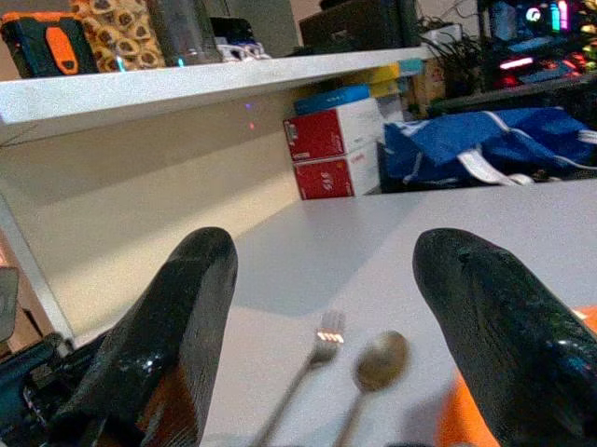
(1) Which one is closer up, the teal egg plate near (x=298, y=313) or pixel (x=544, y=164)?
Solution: There isn't a teal egg plate in this view.
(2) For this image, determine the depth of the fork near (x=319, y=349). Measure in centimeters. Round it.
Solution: 32 centimeters from the camera.
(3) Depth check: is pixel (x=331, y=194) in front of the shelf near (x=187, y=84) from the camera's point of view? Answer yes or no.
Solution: No.
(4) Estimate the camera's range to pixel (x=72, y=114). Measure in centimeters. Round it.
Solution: About 35 centimeters from the camera.
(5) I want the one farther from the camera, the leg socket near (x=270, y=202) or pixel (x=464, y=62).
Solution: I don't see the leg socket anywhere in the frame.
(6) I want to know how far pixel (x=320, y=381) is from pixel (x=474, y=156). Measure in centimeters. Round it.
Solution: My estimate is 59 centimeters.
